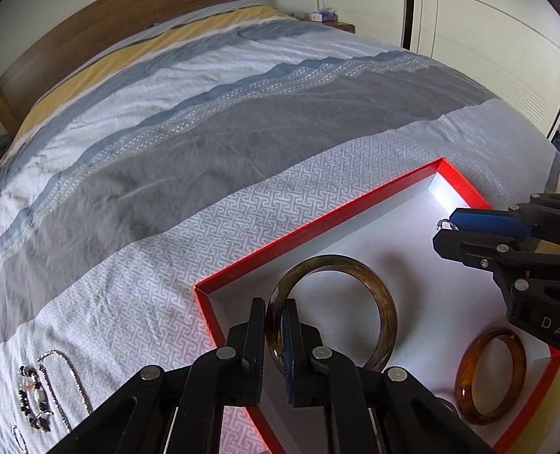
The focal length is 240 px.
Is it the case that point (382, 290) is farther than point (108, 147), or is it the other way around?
point (108, 147)

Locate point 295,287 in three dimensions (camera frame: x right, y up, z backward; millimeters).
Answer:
(10, -40, -156)

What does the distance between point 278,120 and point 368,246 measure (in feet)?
0.591

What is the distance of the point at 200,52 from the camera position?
55.7 cm

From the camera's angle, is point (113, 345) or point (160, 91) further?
point (160, 91)

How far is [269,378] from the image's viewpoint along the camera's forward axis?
4.98 inches

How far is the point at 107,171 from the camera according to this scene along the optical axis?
251mm

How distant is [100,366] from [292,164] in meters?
0.238

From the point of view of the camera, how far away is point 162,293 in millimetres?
159

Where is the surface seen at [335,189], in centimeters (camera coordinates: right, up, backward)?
(4.6, 3.1, -19.5)

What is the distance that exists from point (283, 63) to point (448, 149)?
33.3 cm

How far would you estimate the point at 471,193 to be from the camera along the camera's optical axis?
14.4 centimetres

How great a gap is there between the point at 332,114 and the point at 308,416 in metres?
0.291

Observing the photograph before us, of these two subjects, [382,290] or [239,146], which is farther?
[239,146]

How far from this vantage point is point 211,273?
0.543ft

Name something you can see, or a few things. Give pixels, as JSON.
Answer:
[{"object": "amber bangle", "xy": [489, 376]}, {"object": "bead bracelet", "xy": [32, 398]}, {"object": "dark brown bangle", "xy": [382, 309]}, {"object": "chain", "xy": [64, 384]}, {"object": "ring", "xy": [446, 223]}]

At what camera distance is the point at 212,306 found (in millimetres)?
134

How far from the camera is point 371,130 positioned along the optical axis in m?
0.239
